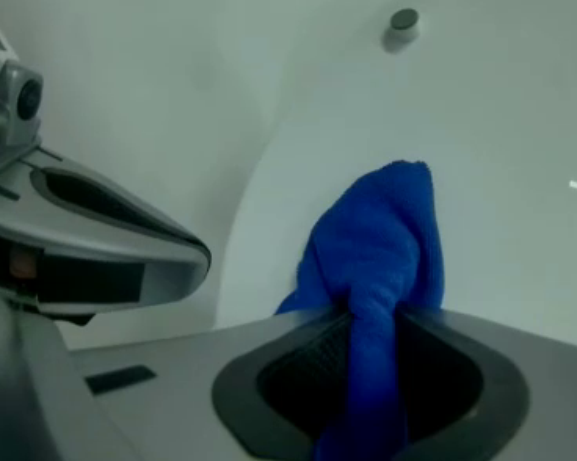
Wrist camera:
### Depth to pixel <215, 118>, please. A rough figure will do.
48 cm.

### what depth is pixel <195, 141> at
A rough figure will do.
48 cm.

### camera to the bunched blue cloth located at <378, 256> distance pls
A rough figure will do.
10 cm.

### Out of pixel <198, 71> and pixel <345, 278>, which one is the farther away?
Pixel <198, 71>.

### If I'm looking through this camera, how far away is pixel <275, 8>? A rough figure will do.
42 cm.

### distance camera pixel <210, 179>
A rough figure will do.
53 cm.

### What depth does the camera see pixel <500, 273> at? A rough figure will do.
8 cm.

